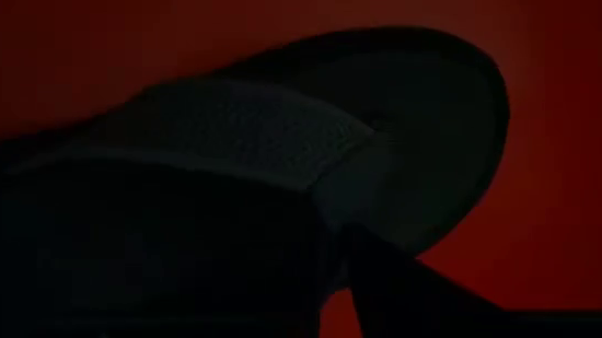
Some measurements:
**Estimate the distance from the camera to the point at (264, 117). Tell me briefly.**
Somewhere near 11.8 centimeters.

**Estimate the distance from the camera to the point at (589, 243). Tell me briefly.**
Somewhere near 20.0 centimeters.

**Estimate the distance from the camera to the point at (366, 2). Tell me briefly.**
Somewhere near 13.2 centimeters.

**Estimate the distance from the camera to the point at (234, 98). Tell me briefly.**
Somewhere near 11.7 centimeters.

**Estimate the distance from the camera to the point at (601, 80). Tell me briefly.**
Somewhere near 17.3 centimeters.

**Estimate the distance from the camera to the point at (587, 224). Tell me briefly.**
Somewhere near 19.6 centimeters.

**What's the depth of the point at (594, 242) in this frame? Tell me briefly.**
Roughly 20.0 centimeters from the viewpoint.

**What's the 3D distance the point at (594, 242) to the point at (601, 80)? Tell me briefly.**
approx 9.3 centimeters

